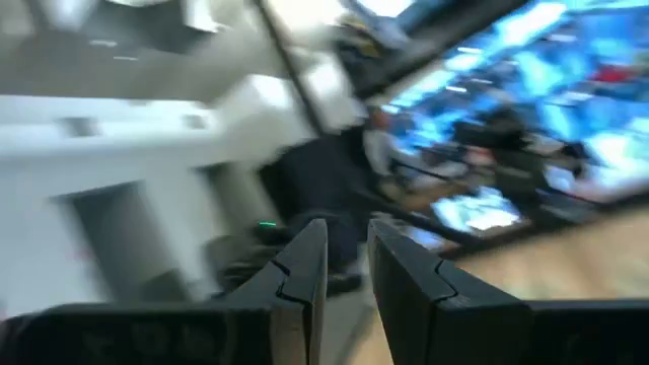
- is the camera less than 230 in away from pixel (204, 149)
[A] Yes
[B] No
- A
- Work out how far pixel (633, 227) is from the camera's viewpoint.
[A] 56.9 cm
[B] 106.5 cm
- A
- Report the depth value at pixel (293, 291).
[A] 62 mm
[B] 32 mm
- A
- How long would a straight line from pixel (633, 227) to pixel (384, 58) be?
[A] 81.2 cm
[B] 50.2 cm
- A
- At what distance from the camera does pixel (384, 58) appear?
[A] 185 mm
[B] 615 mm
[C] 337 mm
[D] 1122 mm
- D
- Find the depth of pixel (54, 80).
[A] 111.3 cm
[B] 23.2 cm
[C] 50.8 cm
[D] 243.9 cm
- D
